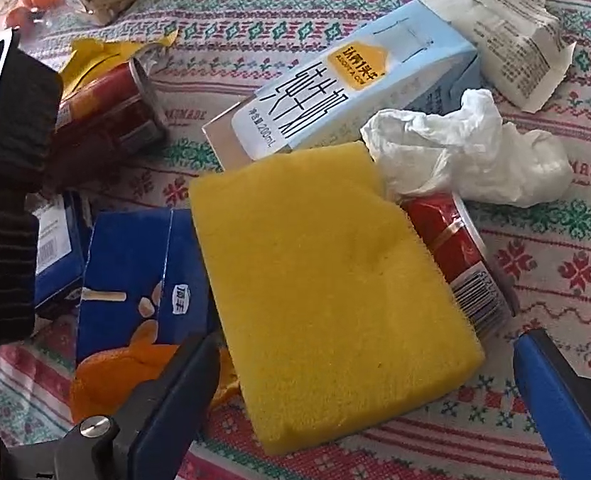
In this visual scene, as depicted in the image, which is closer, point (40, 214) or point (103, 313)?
point (103, 313)

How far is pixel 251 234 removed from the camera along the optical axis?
0.13m

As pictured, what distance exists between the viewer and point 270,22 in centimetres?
25.1

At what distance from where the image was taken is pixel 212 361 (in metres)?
0.11

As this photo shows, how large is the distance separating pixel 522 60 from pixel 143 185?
0.21 m

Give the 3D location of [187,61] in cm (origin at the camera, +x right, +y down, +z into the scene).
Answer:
(-7.3, -11.4, 26.2)

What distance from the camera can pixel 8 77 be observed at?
0.12m

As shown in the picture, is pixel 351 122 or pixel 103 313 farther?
pixel 103 313

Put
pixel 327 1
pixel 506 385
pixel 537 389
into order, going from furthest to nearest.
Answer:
1. pixel 327 1
2. pixel 506 385
3. pixel 537 389

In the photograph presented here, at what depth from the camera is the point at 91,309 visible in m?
0.19

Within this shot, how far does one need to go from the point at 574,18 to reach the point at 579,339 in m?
0.18

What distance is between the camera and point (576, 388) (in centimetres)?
7.7

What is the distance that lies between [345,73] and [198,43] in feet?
0.46

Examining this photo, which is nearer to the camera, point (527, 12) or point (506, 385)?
point (506, 385)

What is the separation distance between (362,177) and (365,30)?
8.7cm

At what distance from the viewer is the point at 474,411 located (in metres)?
0.15

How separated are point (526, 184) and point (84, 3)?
349mm

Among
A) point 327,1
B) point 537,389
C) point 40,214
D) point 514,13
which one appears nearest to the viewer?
point 537,389

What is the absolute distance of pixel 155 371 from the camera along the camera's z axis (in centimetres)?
15.2

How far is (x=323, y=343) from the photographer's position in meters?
0.11

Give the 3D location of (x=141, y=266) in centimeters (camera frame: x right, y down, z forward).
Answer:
(-7.2, 1.3, 19.5)

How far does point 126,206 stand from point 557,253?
0.720ft

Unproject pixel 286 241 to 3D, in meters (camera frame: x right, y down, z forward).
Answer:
(-0.003, 0.001, 0.125)
